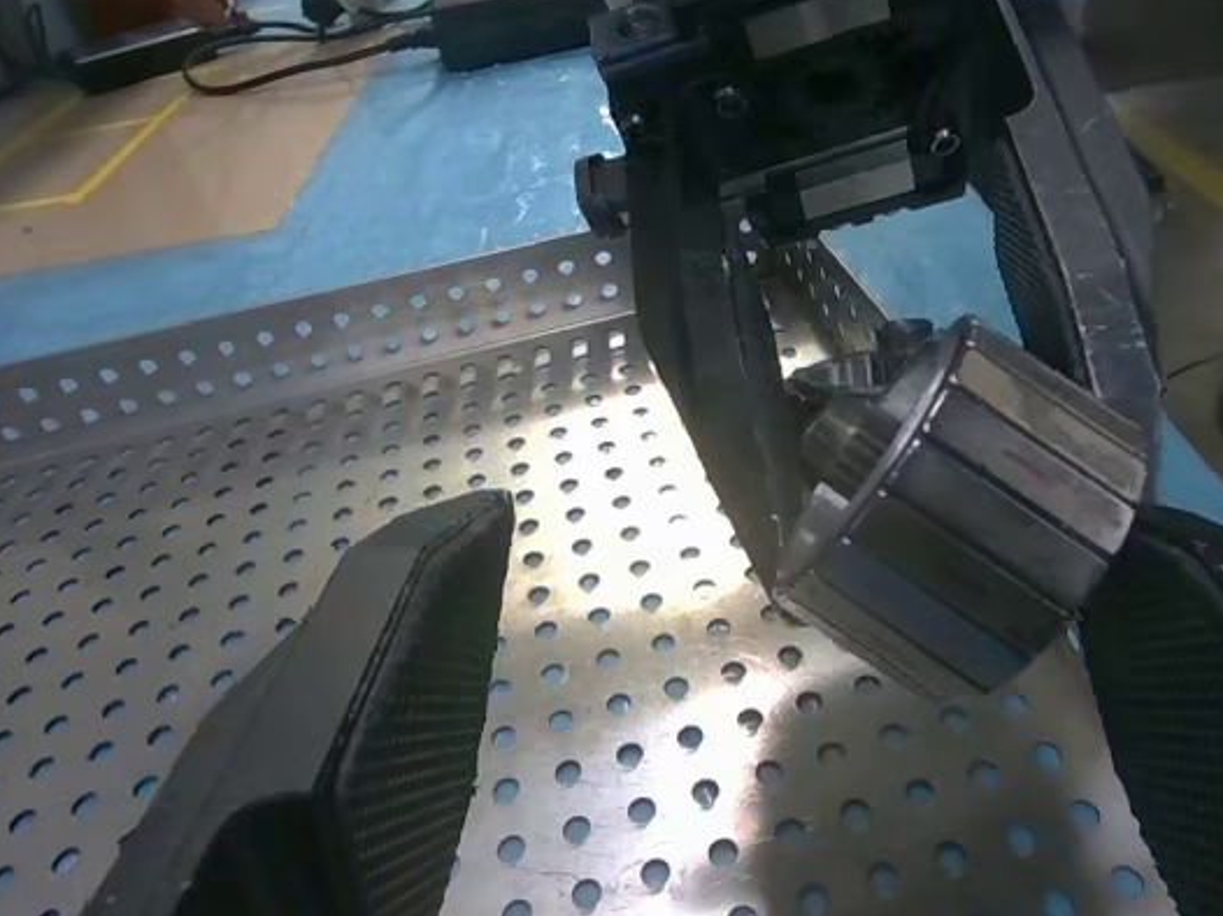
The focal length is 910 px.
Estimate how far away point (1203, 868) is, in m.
0.075
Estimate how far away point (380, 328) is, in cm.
32.6
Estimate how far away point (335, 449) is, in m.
0.303
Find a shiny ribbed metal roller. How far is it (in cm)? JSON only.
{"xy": [966, 517], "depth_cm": 8.6}
